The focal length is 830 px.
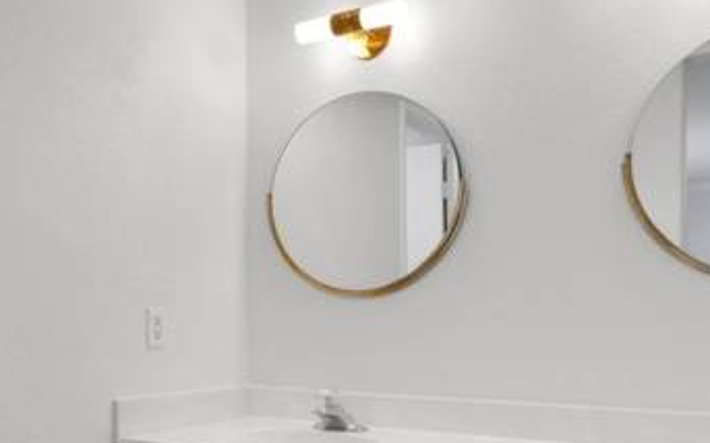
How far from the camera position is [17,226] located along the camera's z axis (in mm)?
1992

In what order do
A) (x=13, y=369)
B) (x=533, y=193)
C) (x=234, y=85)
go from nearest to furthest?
(x=13, y=369) → (x=533, y=193) → (x=234, y=85)

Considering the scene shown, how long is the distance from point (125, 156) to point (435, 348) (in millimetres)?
1056

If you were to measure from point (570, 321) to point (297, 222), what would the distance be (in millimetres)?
916

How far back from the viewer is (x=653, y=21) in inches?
88.2

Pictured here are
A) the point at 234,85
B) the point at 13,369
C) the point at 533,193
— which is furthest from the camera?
the point at 234,85

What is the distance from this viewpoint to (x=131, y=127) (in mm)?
2372

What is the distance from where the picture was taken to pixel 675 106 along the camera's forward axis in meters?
2.19

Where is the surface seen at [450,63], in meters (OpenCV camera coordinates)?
(0.26, -0.45, 2.52)

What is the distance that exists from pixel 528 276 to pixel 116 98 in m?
1.25

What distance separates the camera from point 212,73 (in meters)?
2.72

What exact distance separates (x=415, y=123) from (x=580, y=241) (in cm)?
61

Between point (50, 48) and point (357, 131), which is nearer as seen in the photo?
point (50, 48)

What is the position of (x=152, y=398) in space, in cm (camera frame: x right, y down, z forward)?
(-60, 52, 234)

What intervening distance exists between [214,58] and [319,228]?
2.15 feet

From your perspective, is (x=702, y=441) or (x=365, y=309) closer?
(x=702, y=441)

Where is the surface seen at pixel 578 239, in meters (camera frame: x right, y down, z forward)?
(0.58, 0.05, 2.26)

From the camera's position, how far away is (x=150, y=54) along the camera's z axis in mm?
2472

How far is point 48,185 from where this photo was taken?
2.09 m

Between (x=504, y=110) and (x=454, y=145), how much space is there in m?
0.17

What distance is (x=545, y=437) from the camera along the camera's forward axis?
2.23 m

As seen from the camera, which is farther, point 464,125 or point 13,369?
point 464,125

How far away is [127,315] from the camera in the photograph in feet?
7.53
